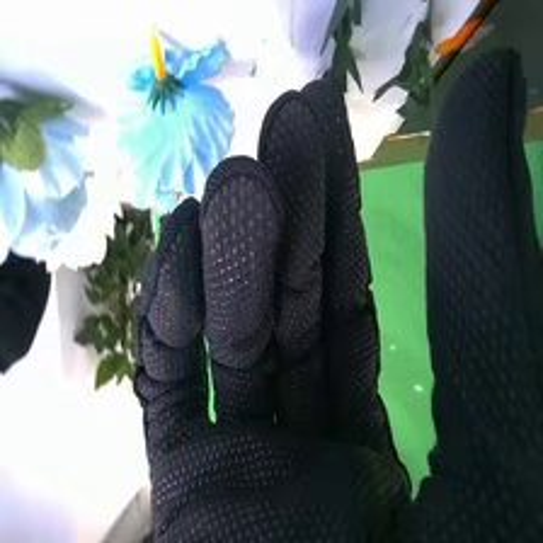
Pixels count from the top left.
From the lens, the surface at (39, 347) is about 236.5 centimeters away.
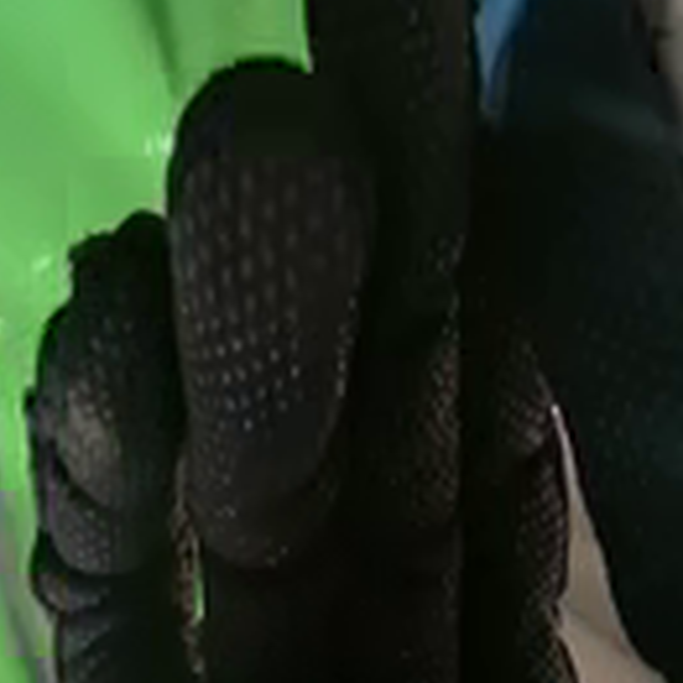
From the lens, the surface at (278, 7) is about 138.5 centimeters away.
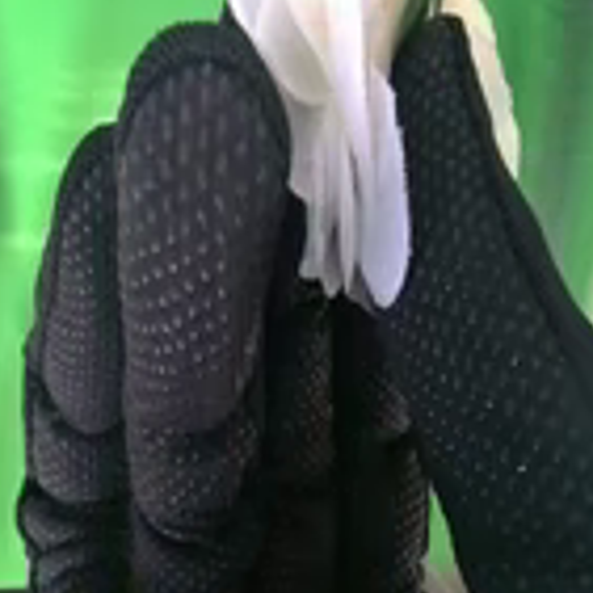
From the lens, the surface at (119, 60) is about 103.1 centimeters away.
